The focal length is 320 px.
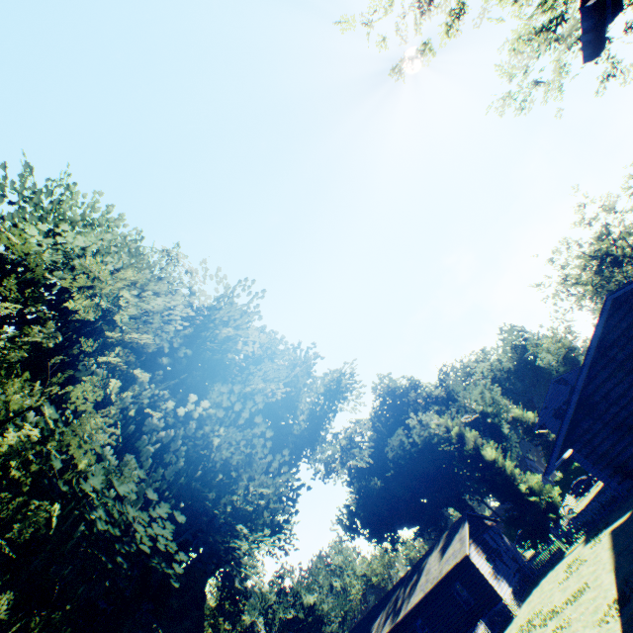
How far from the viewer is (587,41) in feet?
11.6

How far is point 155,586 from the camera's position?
14875 mm

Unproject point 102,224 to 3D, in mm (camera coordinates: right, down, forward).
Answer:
(-14440, -6236, 21344)

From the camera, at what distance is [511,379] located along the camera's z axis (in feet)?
259

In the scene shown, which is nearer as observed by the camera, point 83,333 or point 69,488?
point 69,488

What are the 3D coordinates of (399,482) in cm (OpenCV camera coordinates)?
(1088, 2182, 4169)

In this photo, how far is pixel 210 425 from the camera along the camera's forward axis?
1820 centimetres

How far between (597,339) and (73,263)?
23284mm

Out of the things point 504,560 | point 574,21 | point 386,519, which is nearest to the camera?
point 574,21

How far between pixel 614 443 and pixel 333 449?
27.2 m

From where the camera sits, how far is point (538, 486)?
31.0m

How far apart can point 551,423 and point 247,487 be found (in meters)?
38.9

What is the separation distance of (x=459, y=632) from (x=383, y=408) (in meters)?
30.4

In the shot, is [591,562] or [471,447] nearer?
[591,562]

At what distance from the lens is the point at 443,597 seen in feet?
86.5

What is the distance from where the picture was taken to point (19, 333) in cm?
849

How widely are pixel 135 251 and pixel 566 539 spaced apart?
40.9m

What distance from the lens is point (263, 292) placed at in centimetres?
2836

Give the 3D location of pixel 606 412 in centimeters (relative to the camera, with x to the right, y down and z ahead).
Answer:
(1006, 334, 1097)

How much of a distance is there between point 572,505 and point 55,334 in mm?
55346

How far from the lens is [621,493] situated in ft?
82.7

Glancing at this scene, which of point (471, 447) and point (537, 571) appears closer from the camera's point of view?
point (537, 571)

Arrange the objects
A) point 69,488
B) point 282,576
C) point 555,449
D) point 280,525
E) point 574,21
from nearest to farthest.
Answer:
point 69,488
point 555,449
point 574,21
point 280,525
point 282,576
